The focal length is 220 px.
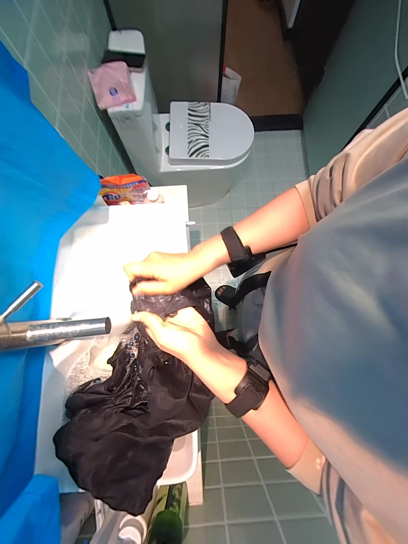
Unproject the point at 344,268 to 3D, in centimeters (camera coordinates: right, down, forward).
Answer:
(12.5, -0.3, 19.5)

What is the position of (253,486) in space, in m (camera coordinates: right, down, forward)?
(0.120, 0.519, 0.530)

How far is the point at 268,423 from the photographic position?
266 mm

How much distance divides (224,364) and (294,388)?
4.08 inches

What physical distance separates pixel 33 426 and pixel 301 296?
48.7cm

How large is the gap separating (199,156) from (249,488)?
48.20 inches

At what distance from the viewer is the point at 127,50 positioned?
859 millimetres

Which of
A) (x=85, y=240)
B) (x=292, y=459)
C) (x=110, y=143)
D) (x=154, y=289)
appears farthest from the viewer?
(x=110, y=143)

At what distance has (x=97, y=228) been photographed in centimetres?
53.6

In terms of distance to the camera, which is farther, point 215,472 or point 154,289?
point 215,472

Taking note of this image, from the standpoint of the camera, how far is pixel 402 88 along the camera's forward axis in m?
0.838

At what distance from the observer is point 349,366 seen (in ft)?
0.566

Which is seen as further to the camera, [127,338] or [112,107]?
[112,107]

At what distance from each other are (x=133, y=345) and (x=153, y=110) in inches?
46.18

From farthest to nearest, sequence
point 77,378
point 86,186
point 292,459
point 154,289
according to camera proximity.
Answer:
point 77,378 > point 86,186 > point 154,289 > point 292,459

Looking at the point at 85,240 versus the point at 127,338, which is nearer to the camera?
the point at 127,338

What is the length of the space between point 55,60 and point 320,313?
89.1 cm

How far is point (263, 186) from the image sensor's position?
1.544m

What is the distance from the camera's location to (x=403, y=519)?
0.135m

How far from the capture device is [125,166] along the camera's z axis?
1045mm

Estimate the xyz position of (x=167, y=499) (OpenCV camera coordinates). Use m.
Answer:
(-0.071, 0.444, 0.428)

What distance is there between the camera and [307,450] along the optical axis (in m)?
0.245

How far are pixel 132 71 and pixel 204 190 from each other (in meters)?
0.789
